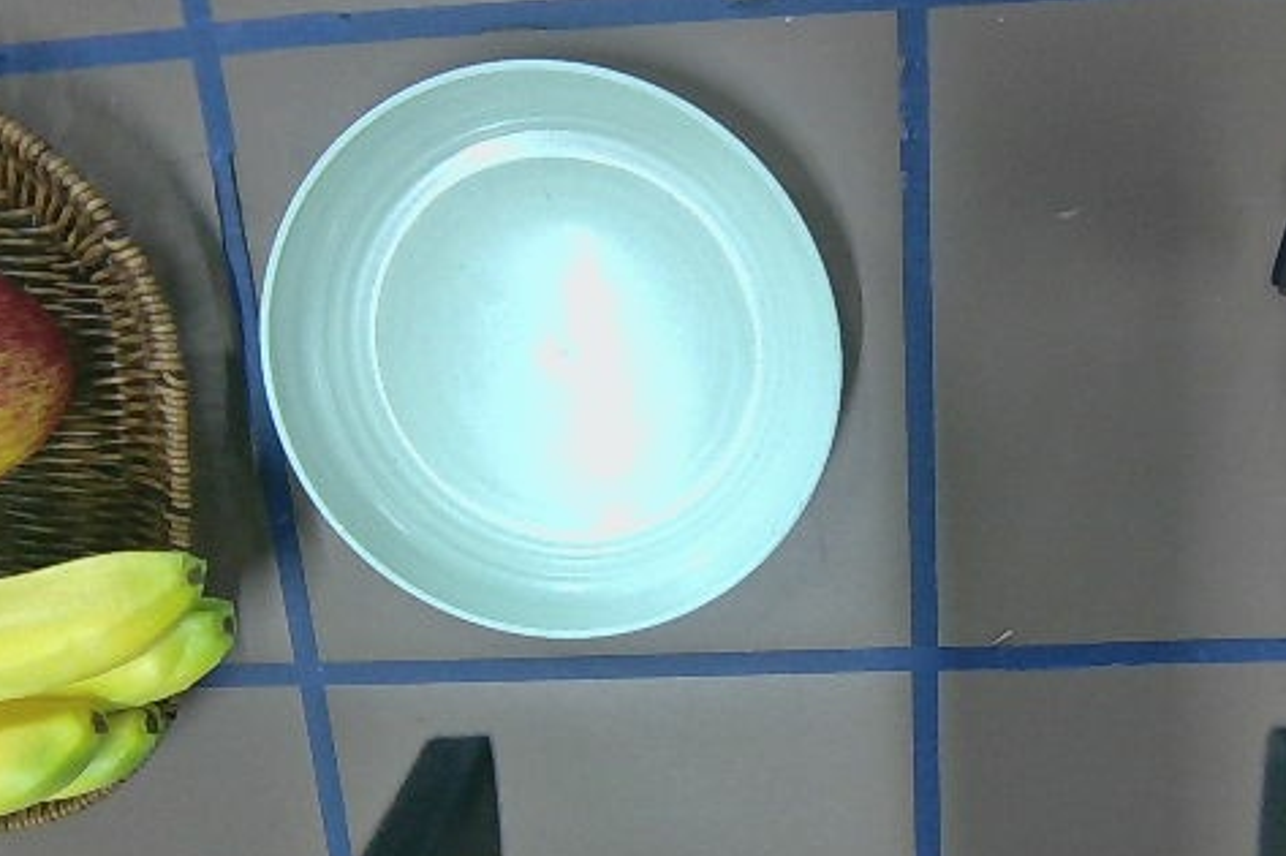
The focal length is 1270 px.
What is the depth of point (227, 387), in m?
0.463
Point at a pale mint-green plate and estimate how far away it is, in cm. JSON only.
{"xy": [555, 343], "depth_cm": 44.3}
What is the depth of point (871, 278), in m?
0.438
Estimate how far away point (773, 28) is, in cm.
41.6
